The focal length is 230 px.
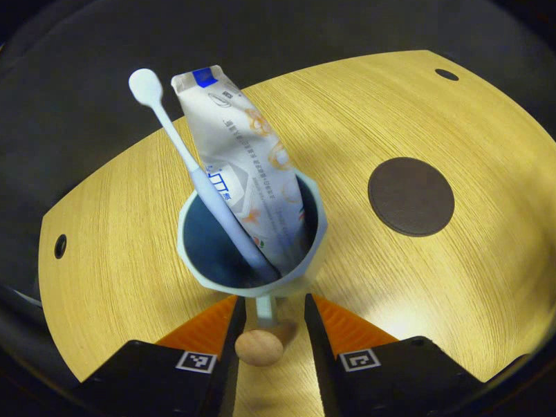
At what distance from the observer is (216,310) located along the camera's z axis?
10.7 centimetres

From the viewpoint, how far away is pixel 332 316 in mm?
107

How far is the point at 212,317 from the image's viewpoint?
9.9 centimetres

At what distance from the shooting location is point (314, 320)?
0.351 feet

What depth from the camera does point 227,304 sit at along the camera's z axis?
11.8 cm

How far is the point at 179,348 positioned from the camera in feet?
0.22

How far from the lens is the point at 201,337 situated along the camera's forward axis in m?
0.08

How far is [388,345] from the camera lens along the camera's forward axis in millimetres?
68

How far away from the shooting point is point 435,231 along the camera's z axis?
0.21 metres

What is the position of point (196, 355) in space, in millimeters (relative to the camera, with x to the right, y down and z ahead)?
(-30, 64, 62)
